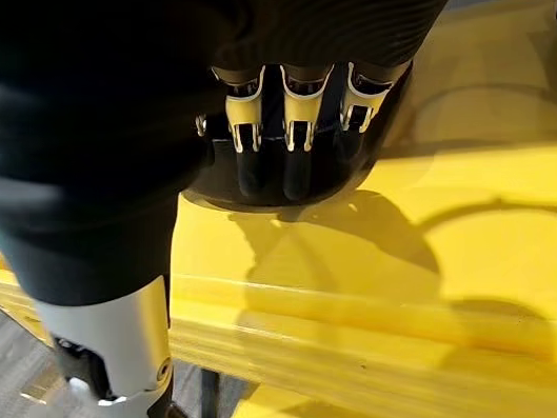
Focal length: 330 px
By my estimate, the spot at pixel 312,103 is 14 centimetres from the camera.
From the camera's viewpoint, the closer of the spot at pixel 98,296 and the spot at pixel 365,124 is the spot at pixel 98,296.
In terms of distance to the camera, between the spot at pixel 3,158 and the spot at pixel 286,218 the larger belongs to the spot at pixel 286,218.
